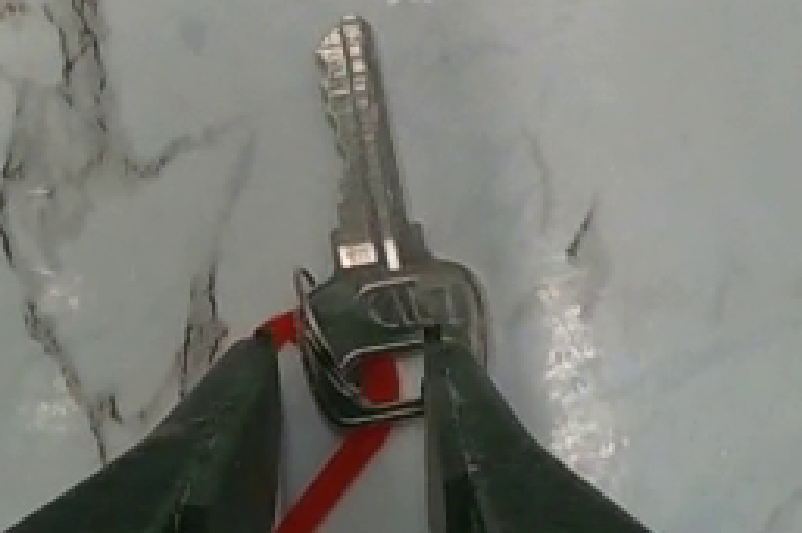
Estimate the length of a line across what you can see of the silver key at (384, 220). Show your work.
True span ~ 5.1 cm
Endpoints: (366, 24), (402, 415)
Apparent span = sqrt((402 - 366)**2 + (415 - 24)**2) = 393 px
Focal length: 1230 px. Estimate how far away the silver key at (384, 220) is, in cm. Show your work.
Distance = focal length * true span / apparent span = 1230 * 5.1 / 393 = 16.0 cm
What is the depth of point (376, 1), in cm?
16.1
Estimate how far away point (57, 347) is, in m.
0.162
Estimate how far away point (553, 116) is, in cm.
16.1
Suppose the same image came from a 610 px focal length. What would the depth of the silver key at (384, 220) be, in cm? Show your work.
Distance = focal length * true span / apparent span = 610 * 5.1 / 393 = 7.9 cm
